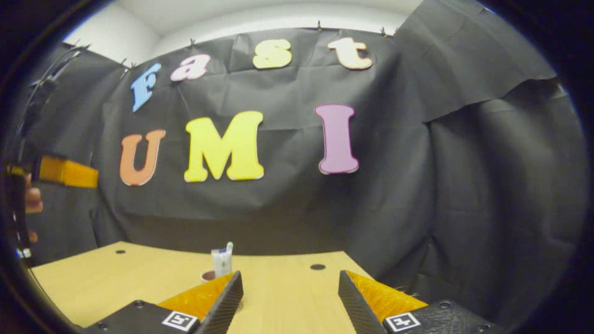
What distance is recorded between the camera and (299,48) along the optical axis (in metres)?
0.879

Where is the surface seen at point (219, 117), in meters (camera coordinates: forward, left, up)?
(0.779, 0.327, 0.249)

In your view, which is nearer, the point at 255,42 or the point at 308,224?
the point at 308,224

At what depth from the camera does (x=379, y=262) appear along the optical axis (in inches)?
26.83

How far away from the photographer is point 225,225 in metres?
0.695

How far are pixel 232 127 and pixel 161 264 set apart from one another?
26.71 inches

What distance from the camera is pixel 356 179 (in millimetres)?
735

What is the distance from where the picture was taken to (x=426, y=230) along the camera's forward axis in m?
0.689

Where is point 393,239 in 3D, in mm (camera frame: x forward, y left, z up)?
(694, -402, -329)

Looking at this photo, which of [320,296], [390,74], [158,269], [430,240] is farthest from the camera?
[390,74]

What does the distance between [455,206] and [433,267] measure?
34.3cm

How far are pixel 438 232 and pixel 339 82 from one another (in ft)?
2.875

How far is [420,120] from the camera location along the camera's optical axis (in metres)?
0.764

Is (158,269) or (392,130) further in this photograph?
(392,130)

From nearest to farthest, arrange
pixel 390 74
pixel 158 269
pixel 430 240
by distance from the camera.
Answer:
pixel 158 269 → pixel 430 240 → pixel 390 74

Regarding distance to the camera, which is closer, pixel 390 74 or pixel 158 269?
pixel 158 269

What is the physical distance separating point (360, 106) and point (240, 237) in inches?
30.53

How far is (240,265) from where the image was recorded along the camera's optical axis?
60.4 centimetres

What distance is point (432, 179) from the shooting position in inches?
28.24

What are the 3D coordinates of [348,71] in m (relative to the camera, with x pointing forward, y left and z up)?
(0.834, -0.251, 0.537)

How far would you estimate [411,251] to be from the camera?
26.86 inches

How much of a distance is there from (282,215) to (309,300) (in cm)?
37.9

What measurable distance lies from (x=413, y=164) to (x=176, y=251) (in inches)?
43.87
